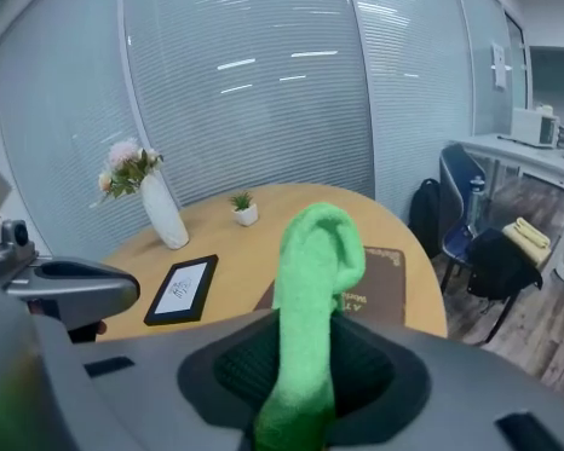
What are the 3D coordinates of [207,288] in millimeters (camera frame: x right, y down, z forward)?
(-134, 111, 313)

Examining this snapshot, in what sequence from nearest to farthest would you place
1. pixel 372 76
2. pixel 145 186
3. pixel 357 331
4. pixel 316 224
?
1. pixel 357 331
2. pixel 316 224
3. pixel 145 186
4. pixel 372 76

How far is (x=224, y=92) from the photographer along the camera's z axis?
2.210ft

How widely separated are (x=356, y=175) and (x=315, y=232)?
973mm

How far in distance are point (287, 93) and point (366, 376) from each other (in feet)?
3.04

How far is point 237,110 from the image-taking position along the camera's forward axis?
2.359ft

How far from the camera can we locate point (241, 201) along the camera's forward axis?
0.48 m

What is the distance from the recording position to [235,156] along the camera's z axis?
0.81m

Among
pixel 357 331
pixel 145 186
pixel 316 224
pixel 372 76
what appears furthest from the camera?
pixel 372 76

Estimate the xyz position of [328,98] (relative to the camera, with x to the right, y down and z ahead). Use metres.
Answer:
(0.205, -0.609, 0.742)

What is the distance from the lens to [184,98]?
0.65m

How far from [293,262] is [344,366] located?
6.4 cm

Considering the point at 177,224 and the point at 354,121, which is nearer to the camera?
the point at 177,224

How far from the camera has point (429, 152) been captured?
3.154ft

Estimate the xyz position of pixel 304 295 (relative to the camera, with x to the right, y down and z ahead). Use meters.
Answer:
(0.011, 0.038, 0.094)

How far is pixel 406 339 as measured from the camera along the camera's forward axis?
0.06 meters

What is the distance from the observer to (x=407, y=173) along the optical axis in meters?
1.00

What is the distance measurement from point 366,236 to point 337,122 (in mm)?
720

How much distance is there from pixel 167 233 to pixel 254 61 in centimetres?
76.0

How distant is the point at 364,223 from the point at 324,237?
0.30 m

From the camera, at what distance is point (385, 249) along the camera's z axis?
0.22 meters

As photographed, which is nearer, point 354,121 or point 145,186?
point 145,186

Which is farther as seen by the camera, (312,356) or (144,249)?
(144,249)
